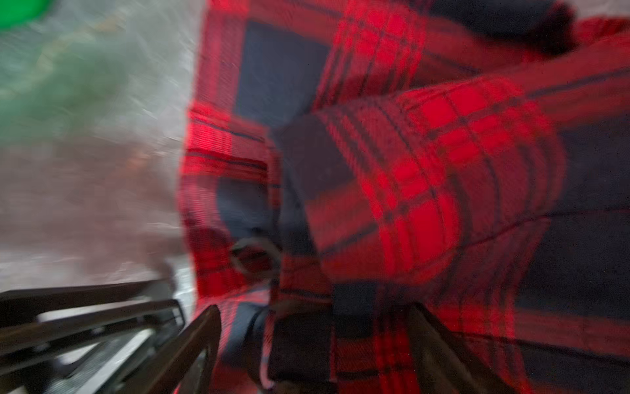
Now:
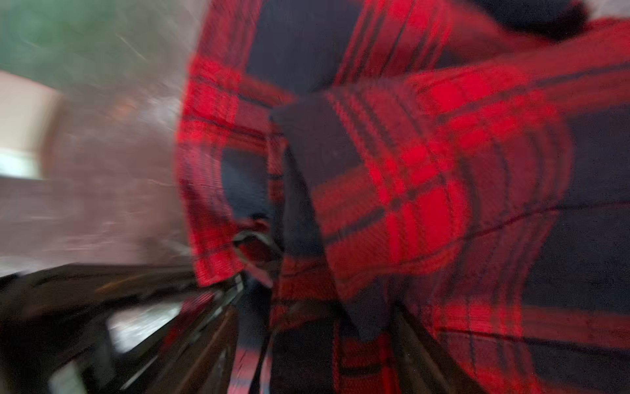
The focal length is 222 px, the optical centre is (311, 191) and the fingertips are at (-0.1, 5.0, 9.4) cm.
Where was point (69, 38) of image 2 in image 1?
[91, 102]
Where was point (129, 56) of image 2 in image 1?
[140, 114]
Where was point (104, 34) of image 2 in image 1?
[119, 97]
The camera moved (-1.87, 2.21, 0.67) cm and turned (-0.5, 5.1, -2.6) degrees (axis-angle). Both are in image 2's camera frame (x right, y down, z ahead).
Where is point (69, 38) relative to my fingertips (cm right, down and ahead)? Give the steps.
Match in image 1: (91, 102)
Lens distortion: small
Without the rotation = (91, 102) rotated by (0.5, -5.1, 2.6) degrees = (52, 79)
Parallax in y = 79 - 38 = 41 px
Pixels from centre = 79 - 191 = -112 px
Depth = (focal length · move down - pixels from centre · move ahead) / parallax = (222 · 2.21 - (-112) · 0.67) / 41 = (490.62 - (-75.04)) / 41 = 565.66 / 41 = 13.8 cm
Right of the camera ≈ -15.1 cm
Down from the camera ≈ -8.9 cm
From the fingertips = (right, down, depth) - fingertips = (-15.1, -8.9, 13.8) - (-0.1, 5.0, 9.4) = (-15.0, -13.9, 4.4) cm
Is that point where the fingertips would close? no
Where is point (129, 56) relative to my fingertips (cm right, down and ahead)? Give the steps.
Match in image 1: (140, 114)
Lens distortion: small, but non-square pixels can throw off triangulation
Depth ≈ 14.4 cm
Right of the camera ≈ -11.8 cm
Down from the camera ≈ -8.2 cm
From the fingertips = (right, down, depth) - fingertips = (-11.8, -8.2, 14.4) - (-0.1, 5.0, 9.4) = (-11.7, -13.2, 5.0) cm
Is that point where the fingertips would close? no
